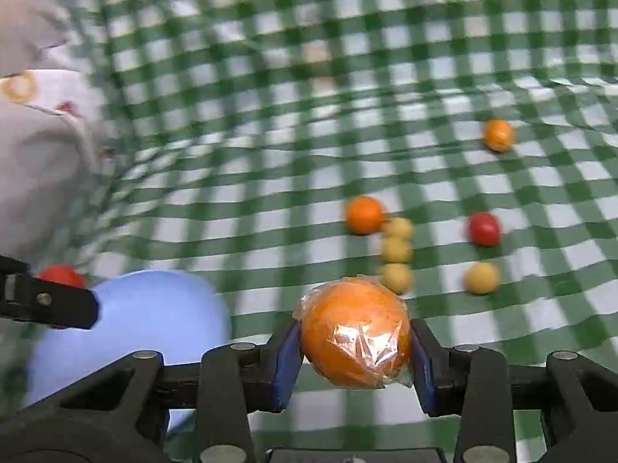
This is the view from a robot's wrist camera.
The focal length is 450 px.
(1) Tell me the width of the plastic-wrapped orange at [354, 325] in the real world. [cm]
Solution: 3.2
